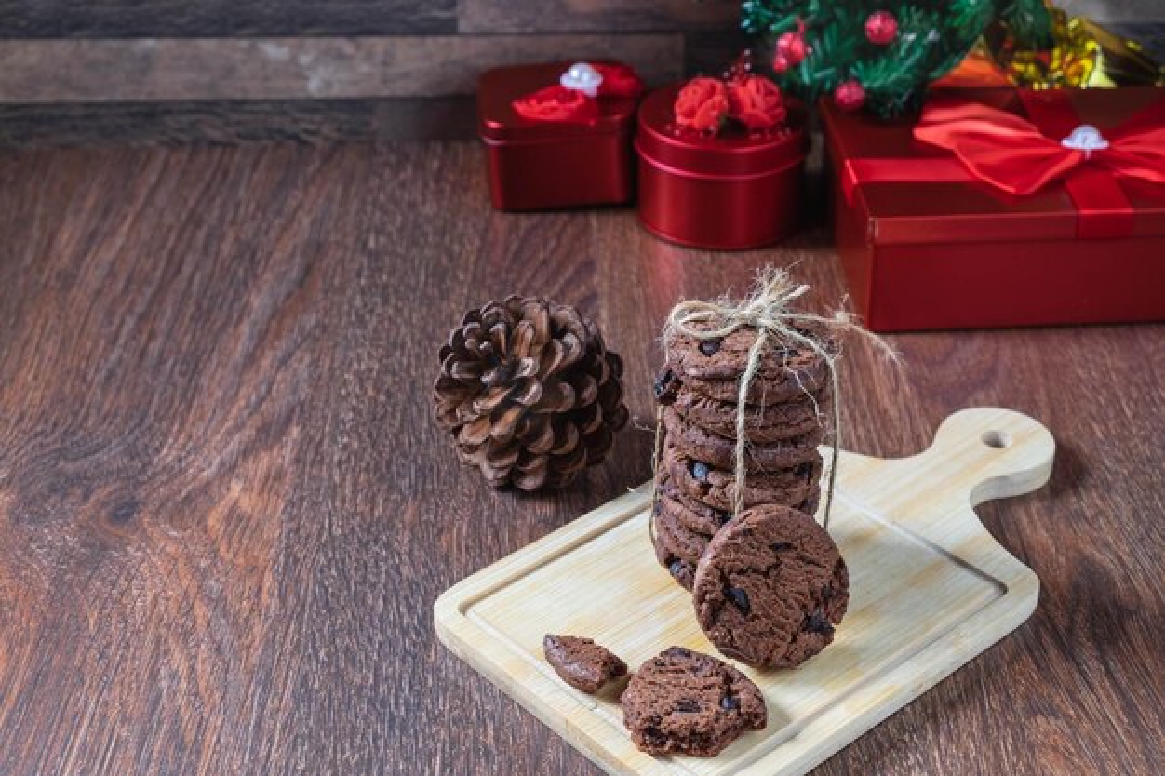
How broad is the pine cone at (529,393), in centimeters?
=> 7.0
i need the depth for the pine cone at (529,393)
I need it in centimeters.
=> 100.3
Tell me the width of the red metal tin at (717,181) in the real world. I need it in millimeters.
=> 77
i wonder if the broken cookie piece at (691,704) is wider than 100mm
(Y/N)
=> N.
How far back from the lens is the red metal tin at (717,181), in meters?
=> 1.196
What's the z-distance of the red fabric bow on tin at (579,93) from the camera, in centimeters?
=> 124.8
